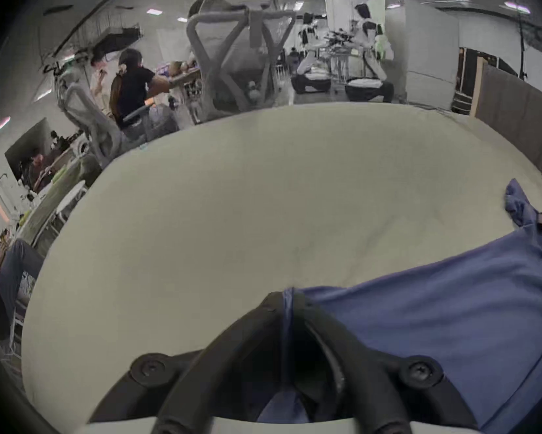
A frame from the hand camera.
Q: Need depth of the spot at x=359, y=275 from the camera. Answer in a sentence.
A: The camera's distance to the spot at x=359, y=275 comes out to 17.2 centimetres.
Q: Less than 100 centimetres from the camera: is that where the spot at x=348, y=85 is?
A: Nope
Q: Is it the case that the spot at x=279, y=217 is closer to the camera than the spot at x=303, y=247?
A: Nope
Q: The spot at x=201, y=261 — depth? Answer in a sentence.
A: In camera coordinates, the spot at x=201, y=261 has a depth of 22.2 centimetres.
Q: Tell me the distance from the viewpoint to the spot at x=339, y=217. Answer in a sentence.
A: Along the camera's viewing axis, the spot at x=339, y=217 is 23.0 centimetres out.
Q: How far off is the spot at x=357, y=235 from whoever took this picture? Answer in a sentence.
A: Measured from the camera, the spot at x=357, y=235 is 20.6 centimetres away.
